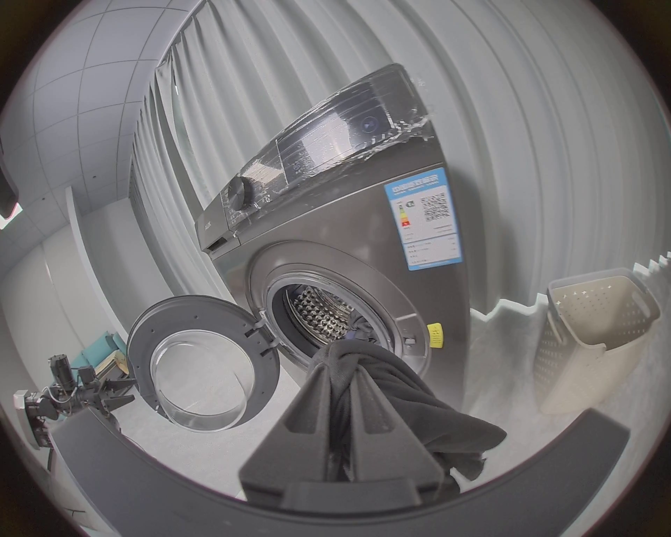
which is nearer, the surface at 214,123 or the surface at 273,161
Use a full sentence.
Looking at the surface at 214,123 and the surface at 273,161, the camera sits closer to the surface at 273,161.
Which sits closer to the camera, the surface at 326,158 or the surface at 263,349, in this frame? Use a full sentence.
For the surface at 326,158 versus the surface at 263,349, closer to the camera is the surface at 326,158.
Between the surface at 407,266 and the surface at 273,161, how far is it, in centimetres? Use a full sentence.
The direct distance between the surface at 273,161 and the surface at 407,266 works out to 24.0 cm.
